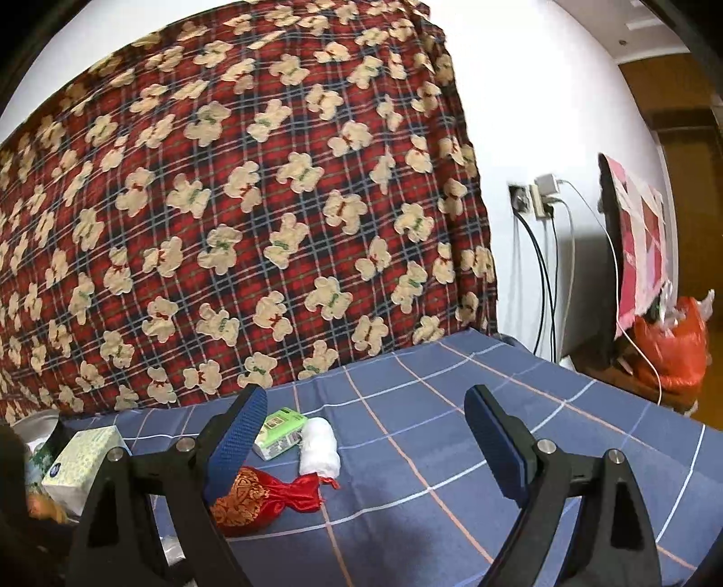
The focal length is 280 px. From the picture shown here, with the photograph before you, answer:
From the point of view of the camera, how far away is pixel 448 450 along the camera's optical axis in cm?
24.0

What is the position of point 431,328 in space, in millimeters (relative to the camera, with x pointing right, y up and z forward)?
(127, -32, 523)

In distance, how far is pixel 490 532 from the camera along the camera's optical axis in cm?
13.7

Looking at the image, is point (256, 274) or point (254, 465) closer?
point (254, 465)

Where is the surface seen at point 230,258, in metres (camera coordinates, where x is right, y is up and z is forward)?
(-0.206, 0.081, 0.386)

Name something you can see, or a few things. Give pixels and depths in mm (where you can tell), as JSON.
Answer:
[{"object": "pouch", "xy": [262, 498], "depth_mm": 177}, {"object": "tissue box", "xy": [83, 463]}, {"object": "packet", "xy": [279, 427], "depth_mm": 278}]

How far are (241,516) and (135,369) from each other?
355 millimetres

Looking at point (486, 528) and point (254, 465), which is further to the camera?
point (254, 465)

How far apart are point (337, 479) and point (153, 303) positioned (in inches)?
14.55

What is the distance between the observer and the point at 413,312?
1.651 feet

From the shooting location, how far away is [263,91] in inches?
13.27

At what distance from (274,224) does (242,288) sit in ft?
0.37

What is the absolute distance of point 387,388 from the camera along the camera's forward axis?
38.7 centimetres

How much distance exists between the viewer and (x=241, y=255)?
393 millimetres

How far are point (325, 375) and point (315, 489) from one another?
0.867ft

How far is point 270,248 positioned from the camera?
0.41 metres

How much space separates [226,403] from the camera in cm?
38.5

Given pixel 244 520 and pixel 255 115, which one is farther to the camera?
pixel 255 115
